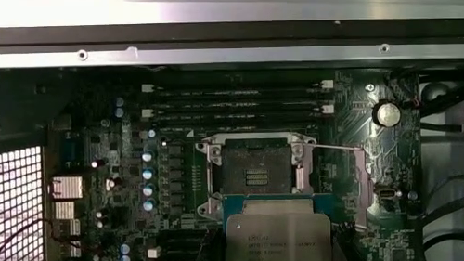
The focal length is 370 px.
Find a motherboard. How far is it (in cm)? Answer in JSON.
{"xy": [161, 143], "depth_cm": 31.4}
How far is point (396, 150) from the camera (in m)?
0.32
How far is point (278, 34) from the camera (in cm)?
16.6
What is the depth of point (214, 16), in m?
0.34
